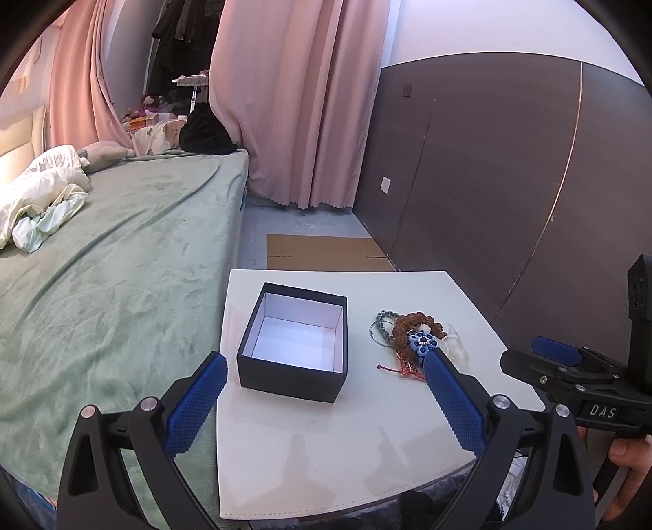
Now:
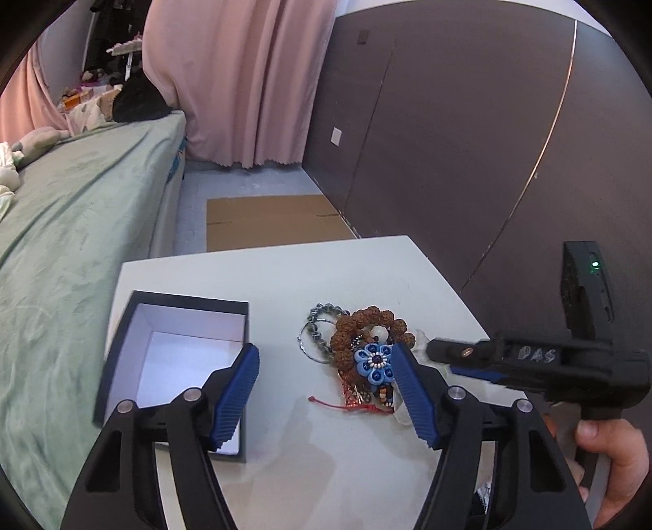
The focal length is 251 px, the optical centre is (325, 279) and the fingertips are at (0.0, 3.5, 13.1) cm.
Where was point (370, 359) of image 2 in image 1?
[418, 339]
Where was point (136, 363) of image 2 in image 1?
[254, 336]
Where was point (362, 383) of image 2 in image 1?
[412, 359]
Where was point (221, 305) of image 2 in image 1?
[327, 298]
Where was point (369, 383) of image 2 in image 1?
[417, 356]
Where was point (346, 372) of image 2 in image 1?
[402, 350]
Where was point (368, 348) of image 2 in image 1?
[417, 334]
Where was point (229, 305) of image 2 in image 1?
[333, 298]
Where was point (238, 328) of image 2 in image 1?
[334, 317]
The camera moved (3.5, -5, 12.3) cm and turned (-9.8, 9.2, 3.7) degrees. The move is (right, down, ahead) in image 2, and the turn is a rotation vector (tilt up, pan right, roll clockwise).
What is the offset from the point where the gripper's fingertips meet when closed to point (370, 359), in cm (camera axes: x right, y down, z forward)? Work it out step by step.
In image 1: (418, 339)
Lens distortion: small
With the camera's turn undone = (418, 339) rotated by (9.8, -9.2, -3.7) degrees = (375, 289)
Parallax in y = 289 - 359 = -70 px
Pixels from centre = 289 - 279 = 10 px
Depth = (focal length * move down - pixels from centre * move ahead) / parallax = (251 * (-5) - 10 * 12.3) / (-70) = (-1255 - 123) / (-70) = -1378 / (-70) = 19.7 cm
Right of the camera: about 3.6 cm
Down from the camera: about 6.6 cm
Offset = (right, down, depth) - fingertips = (3.6, 6.6, 19.7) - (0.0, 3.5, 13.1) = (3.6, 3.1, 6.6) cm
Between the fingers? no
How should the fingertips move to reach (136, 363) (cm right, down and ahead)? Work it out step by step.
In image 1: (254, 336)
Lens distortion: too large to triangulate
Depth by eye: about 16.3 cm
Right of the camera: about -16.5 cm
Down from the camera: about 7.3 cm
Offset = (right, down, depth) - fingertips = (-16.5, 7.3, 16.3) - (0.0, 3.5, 13.1) = (-16.5, 3.8, 3.2) cm
Between the fingers? no
